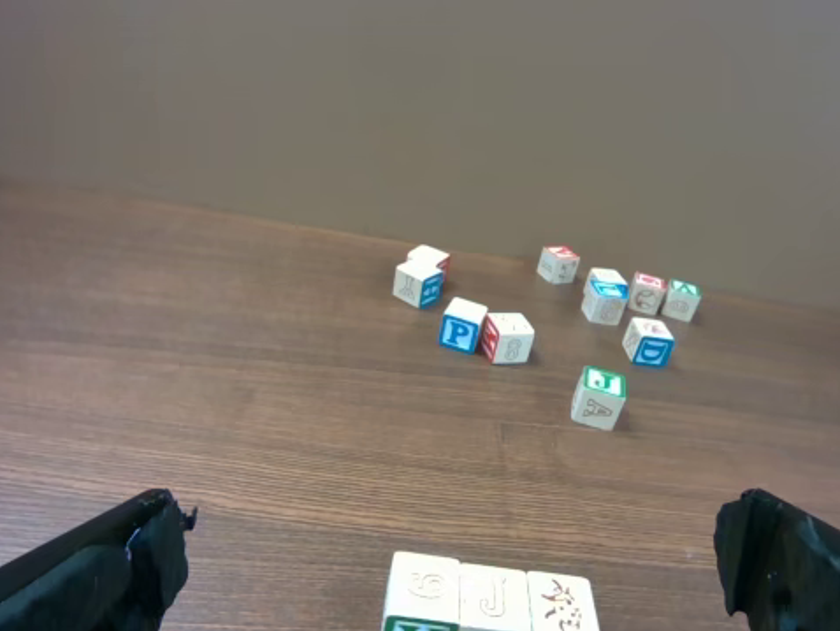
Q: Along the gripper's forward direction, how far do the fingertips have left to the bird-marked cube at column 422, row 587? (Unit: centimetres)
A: 9.4 centimetres
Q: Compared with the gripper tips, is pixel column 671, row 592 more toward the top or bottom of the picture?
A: Bottom
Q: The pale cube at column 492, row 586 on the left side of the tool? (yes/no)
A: No
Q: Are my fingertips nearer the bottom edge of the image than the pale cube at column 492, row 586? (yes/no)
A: No
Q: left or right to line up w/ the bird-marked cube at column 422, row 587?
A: Left
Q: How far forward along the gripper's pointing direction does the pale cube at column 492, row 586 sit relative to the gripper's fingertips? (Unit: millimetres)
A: 99 millimetres
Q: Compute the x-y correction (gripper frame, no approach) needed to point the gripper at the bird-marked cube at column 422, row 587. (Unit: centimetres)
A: Left 1.6 centimetres, down 13.5 centimetres
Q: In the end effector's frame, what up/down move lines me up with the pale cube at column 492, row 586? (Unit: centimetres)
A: Down 14.0 centimetres
